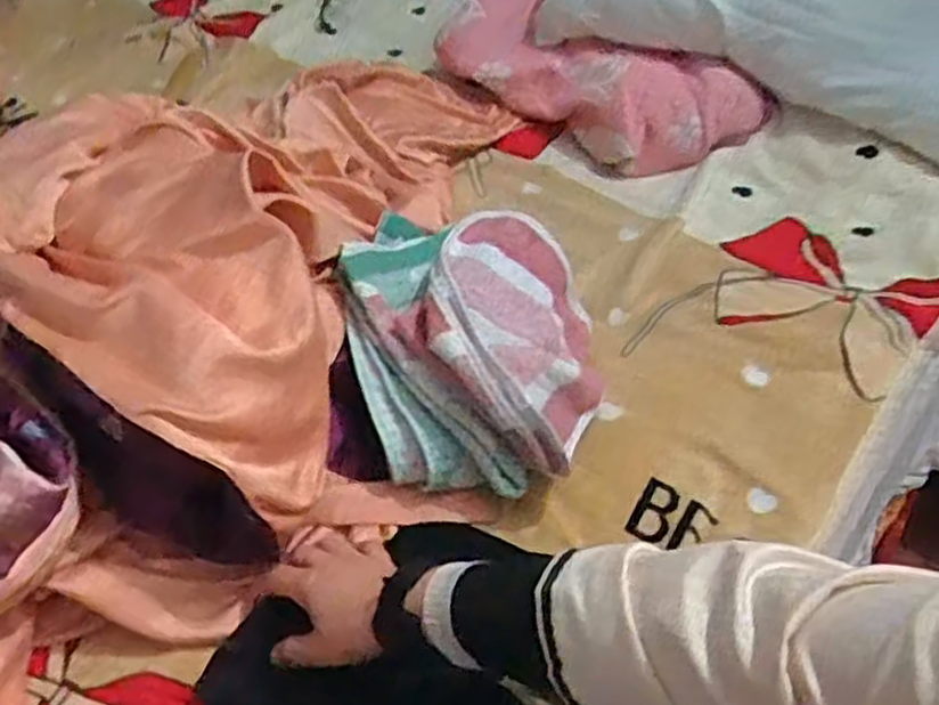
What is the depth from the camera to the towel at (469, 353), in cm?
72.7
